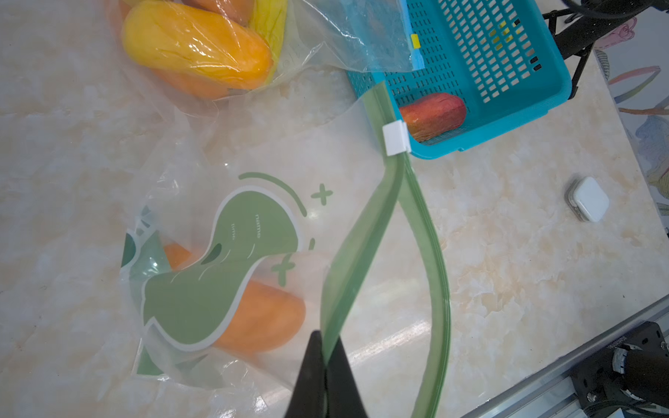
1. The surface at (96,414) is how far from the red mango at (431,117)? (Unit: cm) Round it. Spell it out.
Forty-six centimetres.
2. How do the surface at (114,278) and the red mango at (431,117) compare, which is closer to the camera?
The surface at (114,278).
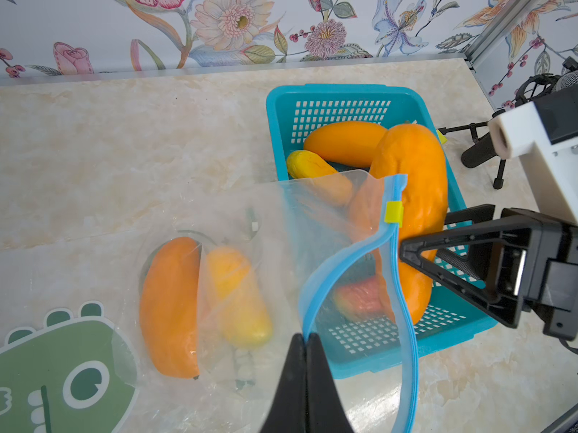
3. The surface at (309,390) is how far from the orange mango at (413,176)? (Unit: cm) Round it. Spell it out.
Twenty-one centimetres.
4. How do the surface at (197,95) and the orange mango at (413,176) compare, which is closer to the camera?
The orange mango at (413,176).
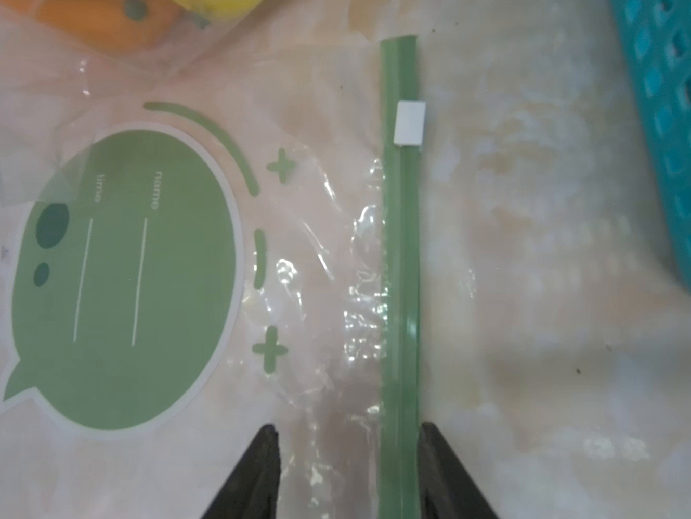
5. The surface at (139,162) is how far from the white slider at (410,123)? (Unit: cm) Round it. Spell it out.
Eleven centimetres.
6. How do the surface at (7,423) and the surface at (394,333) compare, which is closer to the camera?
The surface at (394,333).
